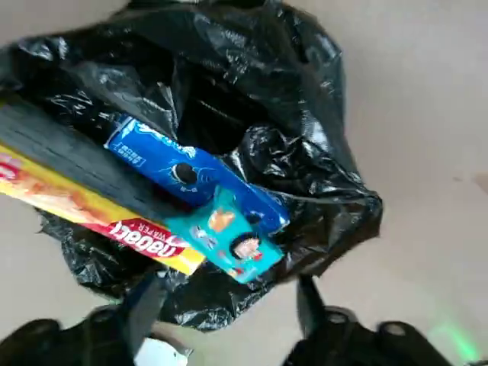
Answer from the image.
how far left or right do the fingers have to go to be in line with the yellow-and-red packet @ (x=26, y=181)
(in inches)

5.3 inches to the left

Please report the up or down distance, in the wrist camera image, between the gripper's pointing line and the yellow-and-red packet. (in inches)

2.0 inches up

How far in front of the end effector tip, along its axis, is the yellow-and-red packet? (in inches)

1.5 inches

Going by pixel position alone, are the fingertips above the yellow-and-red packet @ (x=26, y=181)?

no

